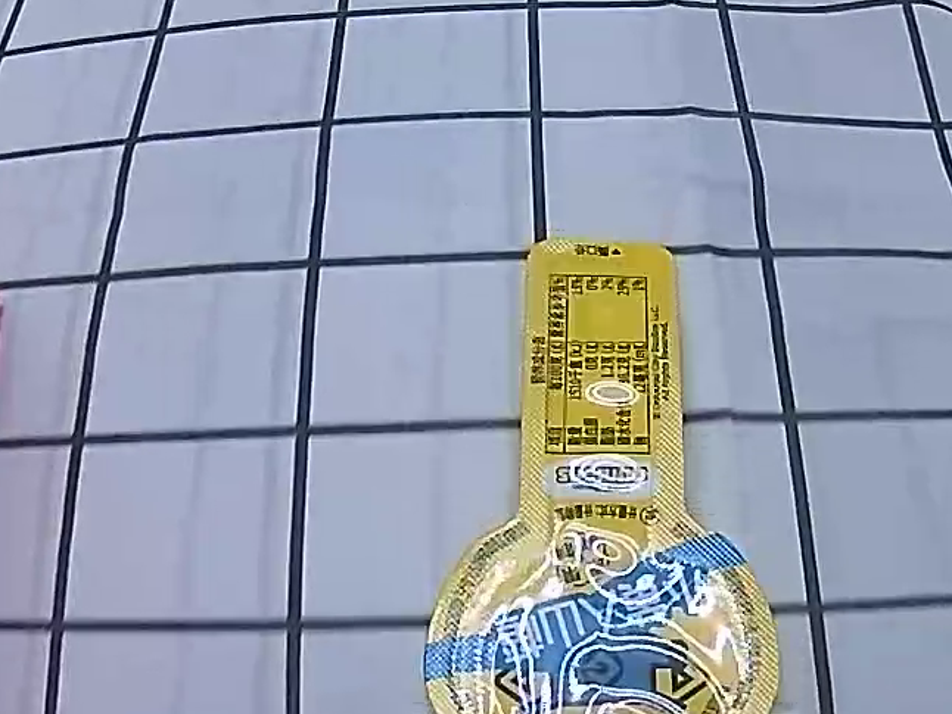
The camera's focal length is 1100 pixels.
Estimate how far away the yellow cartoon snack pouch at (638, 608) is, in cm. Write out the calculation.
Actual size ≈ 4.8 cm
Endpoints: (434, 608), (768, 608)
Size in pixels = 768 - 434 = 334 px
Distance from the camera = focal length · actual size / size in pixels = 1100 · 4.8 / 334 = 15.8 cm
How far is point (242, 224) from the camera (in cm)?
22.3
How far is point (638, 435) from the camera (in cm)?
16.4
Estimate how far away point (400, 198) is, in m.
0.226
